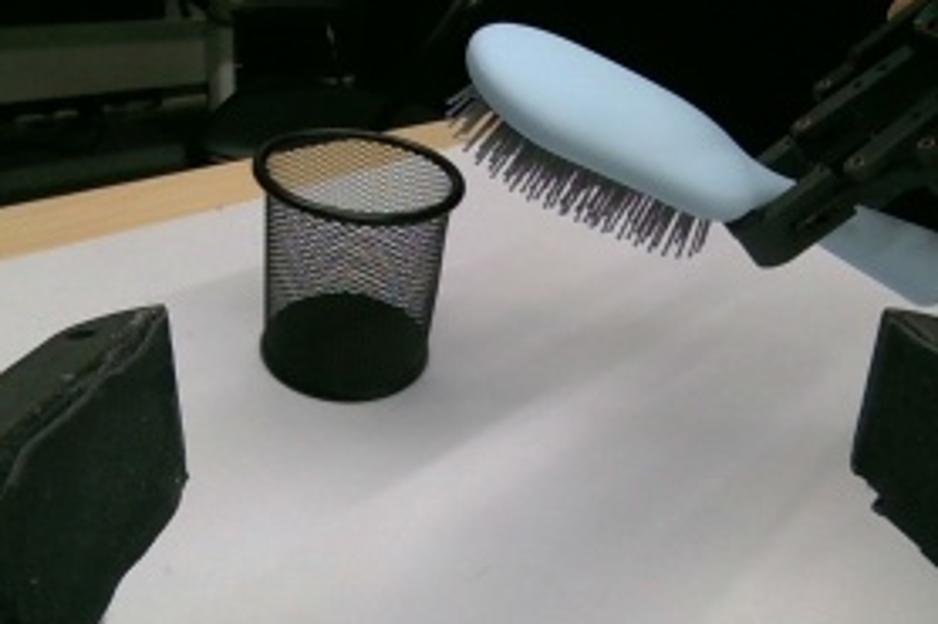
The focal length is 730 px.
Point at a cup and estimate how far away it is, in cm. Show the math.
Pixel: (359, 187)
Edges: (359, 133), (359, 399)
Size in the image = 399 - 133 = 266 px
Actual size ~ 12.7 cm
Distance from the camera = focal length * actual size / size in the image = 730 * 12.7 / 266 = 34.9 cm
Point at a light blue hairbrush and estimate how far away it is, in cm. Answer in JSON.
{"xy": [595, 143], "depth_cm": 25.3}
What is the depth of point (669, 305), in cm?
45.9
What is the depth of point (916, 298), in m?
0.30
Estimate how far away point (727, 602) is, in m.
0.28
